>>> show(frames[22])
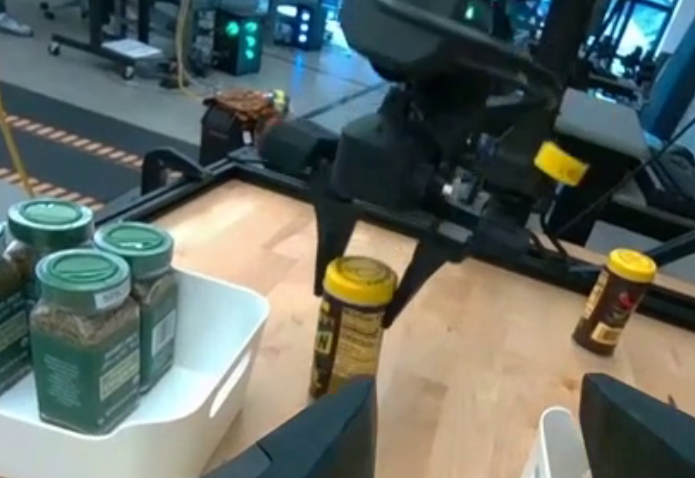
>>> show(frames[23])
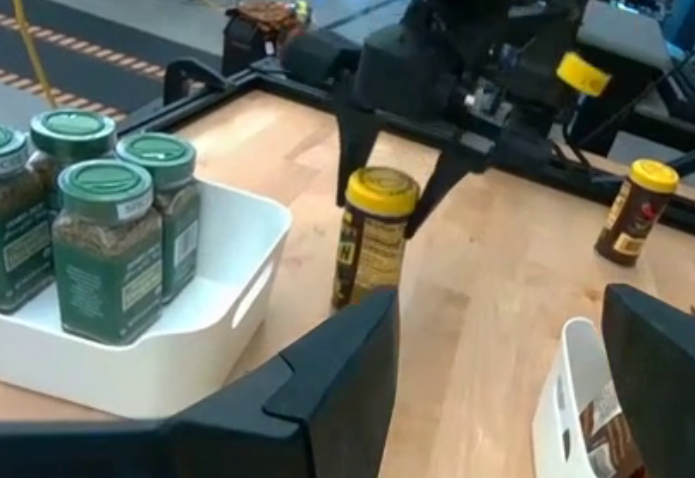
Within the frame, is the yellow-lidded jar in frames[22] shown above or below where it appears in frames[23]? below
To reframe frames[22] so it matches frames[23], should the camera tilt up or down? down
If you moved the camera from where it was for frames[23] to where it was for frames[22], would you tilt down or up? up
